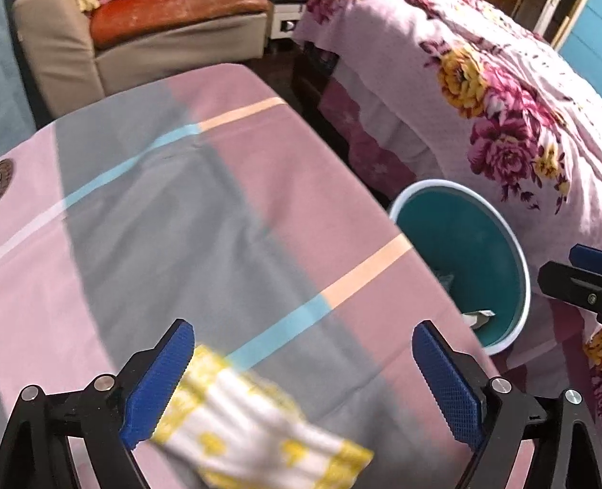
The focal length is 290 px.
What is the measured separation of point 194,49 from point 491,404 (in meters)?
1.151

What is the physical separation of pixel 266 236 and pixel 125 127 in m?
0.207

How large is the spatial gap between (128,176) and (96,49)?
873 millimetres

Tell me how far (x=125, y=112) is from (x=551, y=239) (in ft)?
1.927

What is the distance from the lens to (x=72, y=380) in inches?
5.76

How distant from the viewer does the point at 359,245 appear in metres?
0.233

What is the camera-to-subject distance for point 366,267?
22.5cm

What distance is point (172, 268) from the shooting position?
0.200 m

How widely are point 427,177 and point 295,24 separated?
1.161 meters

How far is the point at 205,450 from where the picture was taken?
5.21 inches

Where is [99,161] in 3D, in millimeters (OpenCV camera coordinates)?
(-201, -84, 234)

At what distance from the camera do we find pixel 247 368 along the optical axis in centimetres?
17.7

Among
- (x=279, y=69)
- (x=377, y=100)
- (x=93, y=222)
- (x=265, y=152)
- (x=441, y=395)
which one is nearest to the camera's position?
(x=441, y=395)

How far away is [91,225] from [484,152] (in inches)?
20.09

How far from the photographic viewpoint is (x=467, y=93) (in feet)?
1.212

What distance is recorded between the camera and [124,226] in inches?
8.20

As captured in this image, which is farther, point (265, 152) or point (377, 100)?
point (377, 100)

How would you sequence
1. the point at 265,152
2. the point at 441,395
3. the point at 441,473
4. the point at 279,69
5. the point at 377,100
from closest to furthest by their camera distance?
the point at 441,395
the point at 441,473
the point at 265,152
the point at 377,100
the point at 279,69

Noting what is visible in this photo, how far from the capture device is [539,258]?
333 millimetres

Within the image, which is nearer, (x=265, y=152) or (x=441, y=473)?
(x=441, y=473)

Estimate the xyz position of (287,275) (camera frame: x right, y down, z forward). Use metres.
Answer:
(-0.010, 0.023, 0.211)

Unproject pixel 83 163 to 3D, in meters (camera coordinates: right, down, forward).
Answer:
(-0.221, -0.083, 0.230)

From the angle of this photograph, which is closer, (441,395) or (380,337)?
(441,395)
